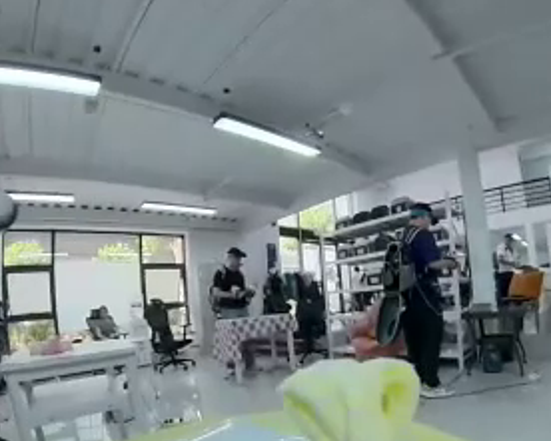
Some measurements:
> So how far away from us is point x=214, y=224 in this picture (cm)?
~613.4 cm
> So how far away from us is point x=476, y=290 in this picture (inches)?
~111.9 in
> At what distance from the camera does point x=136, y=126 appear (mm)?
~3377 mm
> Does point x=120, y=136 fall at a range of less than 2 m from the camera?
nope
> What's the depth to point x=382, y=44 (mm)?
~2275 mm
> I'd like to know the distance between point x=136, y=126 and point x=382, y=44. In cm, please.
~254.9 cm
